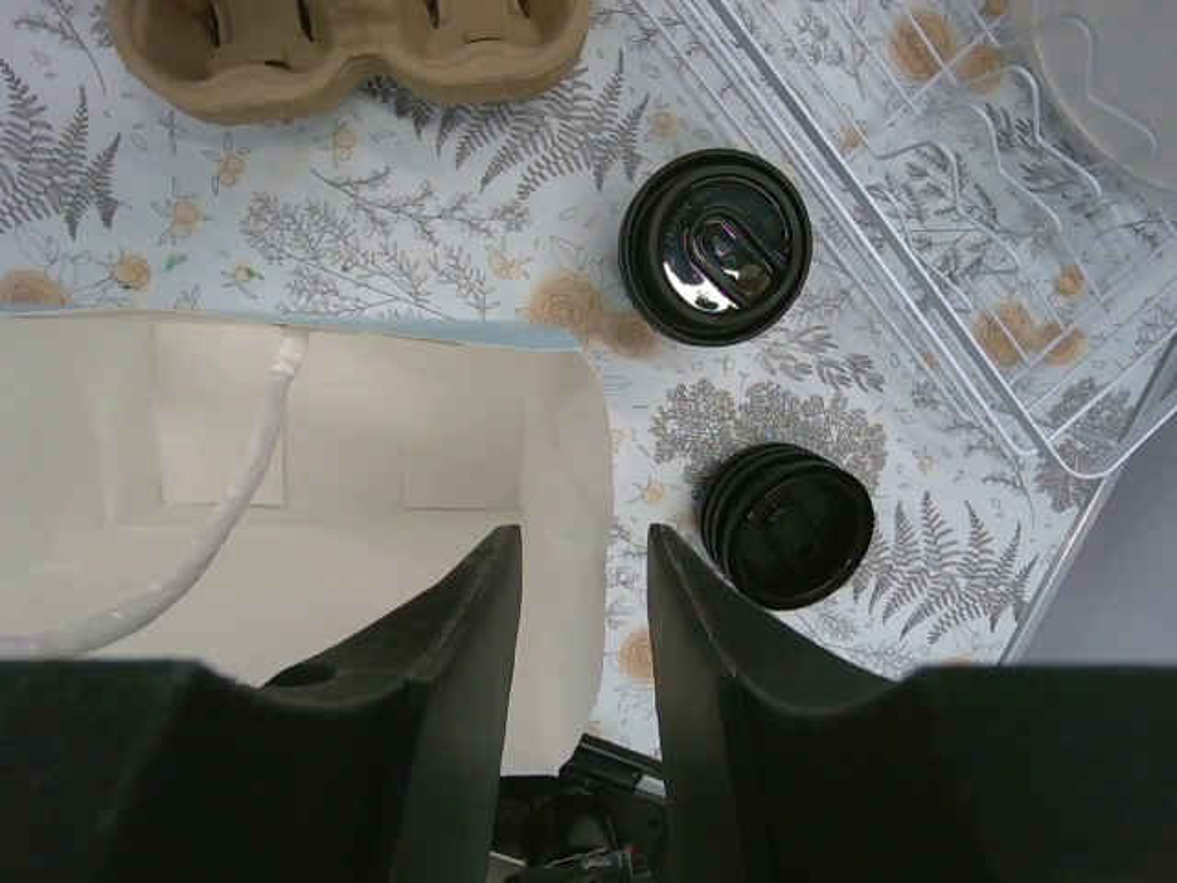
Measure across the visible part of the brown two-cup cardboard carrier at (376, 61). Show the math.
Actual span ≈ 20.3 cm
Edges: (125, 61), (574, 61)
Span in pixels = 574 − 125 = 449 px
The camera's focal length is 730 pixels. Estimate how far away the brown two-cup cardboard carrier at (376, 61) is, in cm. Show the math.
Distance from the camera = focal length × actual span ÷ span in pixels = 730 × 20.3 ÷ 449 = 33.0 cm
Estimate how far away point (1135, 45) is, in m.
0.322
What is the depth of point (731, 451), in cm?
44.9
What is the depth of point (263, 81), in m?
0.326
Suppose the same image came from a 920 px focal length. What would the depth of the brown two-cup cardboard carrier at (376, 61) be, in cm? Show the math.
Distance from the camera = focal length × actual span ÷ span in pixels = 920 × 20.3 ÷ 449 = 41.6 cm
